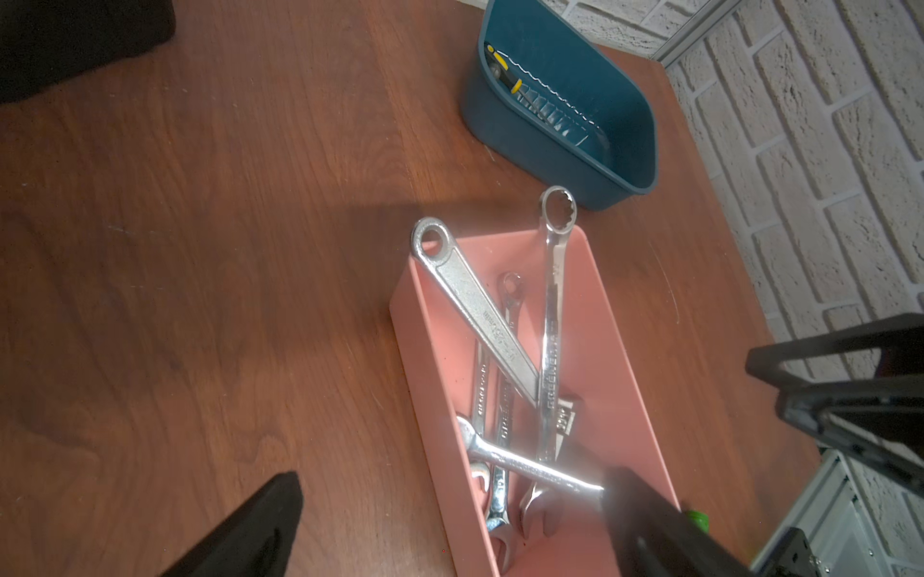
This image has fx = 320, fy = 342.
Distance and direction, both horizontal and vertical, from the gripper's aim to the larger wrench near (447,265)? Left by 0.6 cm; up by 1.2 cm.
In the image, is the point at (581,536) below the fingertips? Yes.
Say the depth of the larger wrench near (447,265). 19.8 cm.
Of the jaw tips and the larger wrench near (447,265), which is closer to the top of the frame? The larger wrench near (447,265).
